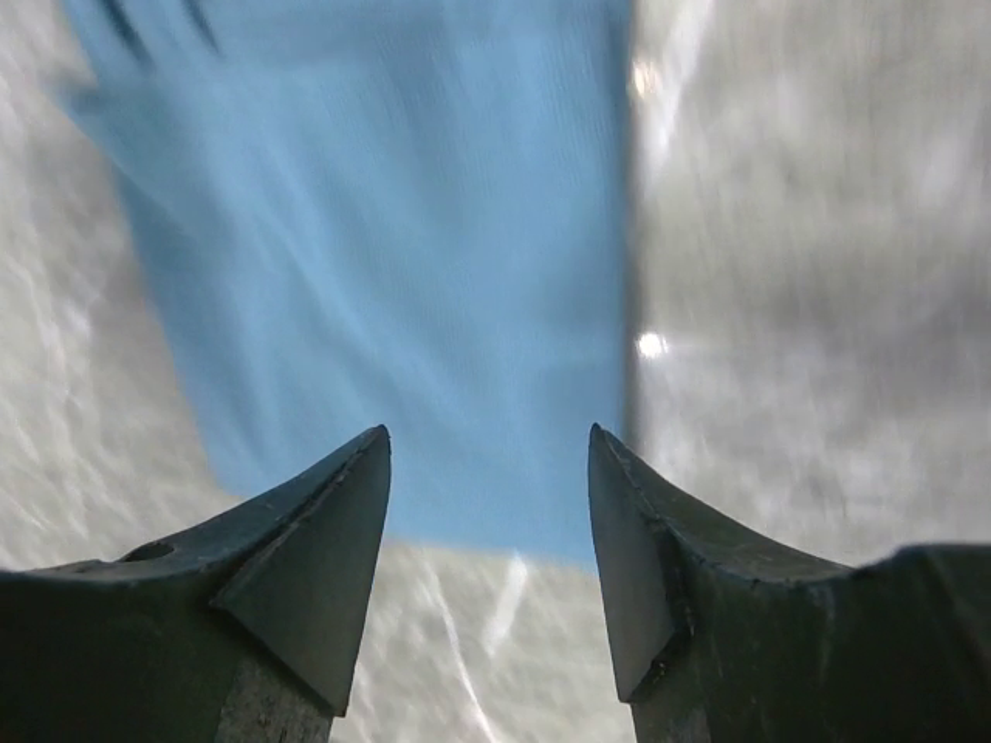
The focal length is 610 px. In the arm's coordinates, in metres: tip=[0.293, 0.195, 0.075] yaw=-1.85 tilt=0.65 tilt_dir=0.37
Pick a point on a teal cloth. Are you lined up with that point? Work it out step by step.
Teal cloth: at (373, 189)
Where the gripper would land, going straight down: (575, 358)
Gap right in the picture ≈ -0.076 m
Gap up in the picture ≈ 0.052 m
Picture right, in the arm's axes = (cos(yaw), sin(yaw)) = (cos(-1.85), sin(-1.85)) = (-0.276, -0.961)
Picture up, in the arm's axes = (-sin(yaw), cos(yaw)) = (0.961, -0.276)
Move = gap right × picture right + gap up × picture up = -0.076 × (-0.276, -0.961) + 0.052 × (0.961, -0.276) = (0.071, 0.059) m
Target = tip + move = (0.293, 0.195) + (0.071, 0.059) = (0.364, 0.254) m
Distance to move = √(0.071² + 0.059²) = 0.092 m
Lined up (within 0.02 m)? 0.092 ≥ 0.02, so no
